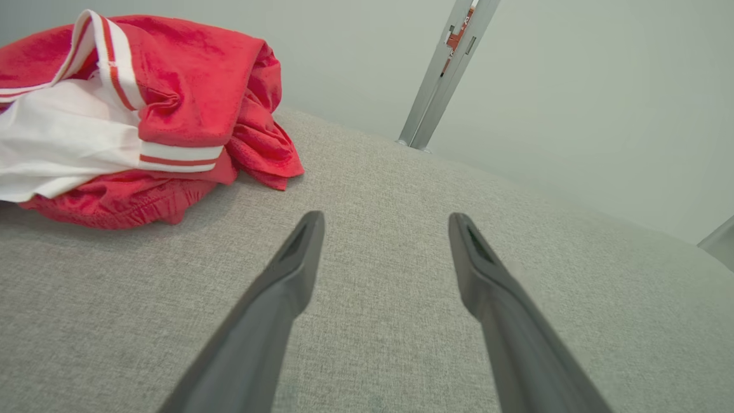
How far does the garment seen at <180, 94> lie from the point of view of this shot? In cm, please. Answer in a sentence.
The estimated depth of the garment seen at <180, 94> from the camera is 18.1 centimetres.
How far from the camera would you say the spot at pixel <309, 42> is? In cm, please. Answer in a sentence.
The picture puts the spot at pixel <309, 42> at a depth of 63.1 centimetres.
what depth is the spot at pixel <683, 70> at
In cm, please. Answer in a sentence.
From the lens, the spot at pixel <683, 70> is about 61.3 centimetres away.
